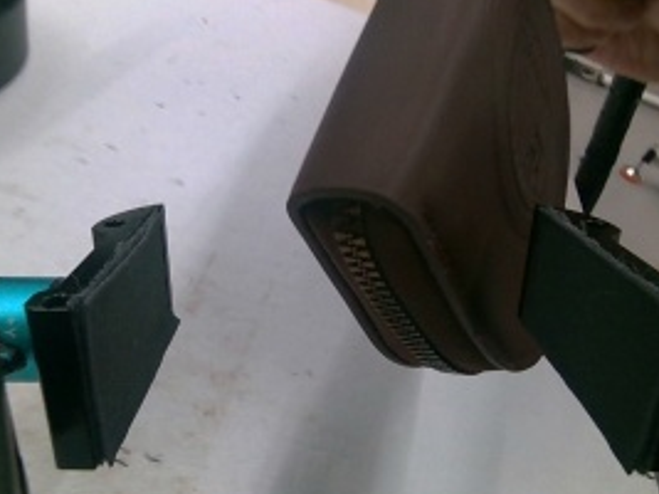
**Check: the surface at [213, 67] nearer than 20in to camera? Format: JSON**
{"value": true}

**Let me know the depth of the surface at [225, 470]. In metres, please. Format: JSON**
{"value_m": 0.140}

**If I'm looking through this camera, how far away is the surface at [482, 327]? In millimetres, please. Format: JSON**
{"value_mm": 106}

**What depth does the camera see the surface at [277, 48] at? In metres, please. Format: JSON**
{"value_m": 0.328}

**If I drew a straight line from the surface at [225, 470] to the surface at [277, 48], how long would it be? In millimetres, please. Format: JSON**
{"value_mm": 261}

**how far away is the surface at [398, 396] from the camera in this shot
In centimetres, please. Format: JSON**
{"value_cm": 17.5}

